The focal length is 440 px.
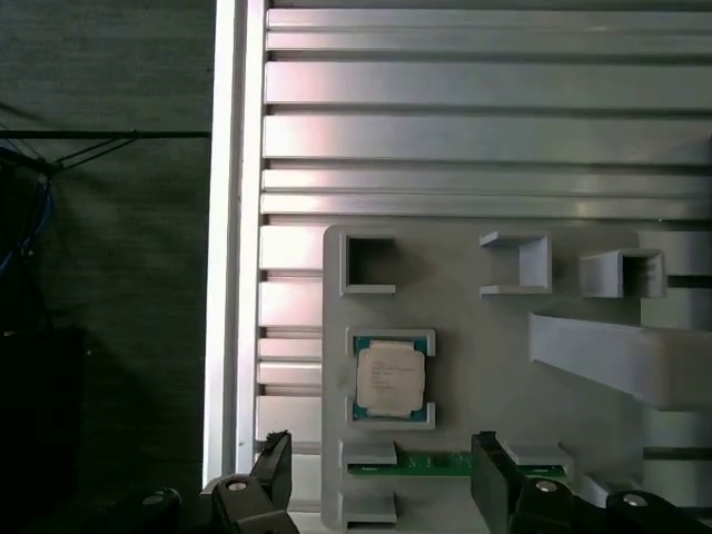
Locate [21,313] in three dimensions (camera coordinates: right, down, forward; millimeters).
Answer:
(-864, 108, 1135)

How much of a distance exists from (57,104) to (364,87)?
1.26 m

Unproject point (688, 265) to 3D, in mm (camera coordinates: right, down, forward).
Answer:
(234, -4, 306)

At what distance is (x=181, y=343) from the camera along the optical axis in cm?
114.8

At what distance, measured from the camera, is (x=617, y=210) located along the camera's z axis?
0.31 m

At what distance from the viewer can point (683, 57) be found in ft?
1.03

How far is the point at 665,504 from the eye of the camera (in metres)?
0.10

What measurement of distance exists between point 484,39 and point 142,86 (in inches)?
45.75

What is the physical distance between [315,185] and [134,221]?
1.03 meters

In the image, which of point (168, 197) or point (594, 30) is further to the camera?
point (168, 197)

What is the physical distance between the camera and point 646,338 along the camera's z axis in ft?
0.55

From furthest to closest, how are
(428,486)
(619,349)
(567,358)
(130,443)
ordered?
(130,443), (428,486), (567,358), (619,349)

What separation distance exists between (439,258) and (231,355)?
6.34 inches

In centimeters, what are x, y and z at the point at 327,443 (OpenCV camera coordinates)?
(-1.8, 11.6, 29.8)

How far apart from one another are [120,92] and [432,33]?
46.11 inches

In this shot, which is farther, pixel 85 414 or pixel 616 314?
pixel 85 414

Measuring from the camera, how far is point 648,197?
30.9cm

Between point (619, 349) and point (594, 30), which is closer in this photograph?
point (619, 349)

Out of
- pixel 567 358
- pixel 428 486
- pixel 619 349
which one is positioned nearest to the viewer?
pixel 619 349

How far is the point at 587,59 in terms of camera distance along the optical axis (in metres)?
0.32

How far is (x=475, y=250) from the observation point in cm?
30.3

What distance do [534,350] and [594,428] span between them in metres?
0.07

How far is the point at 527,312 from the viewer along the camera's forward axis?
30.1 centimetres
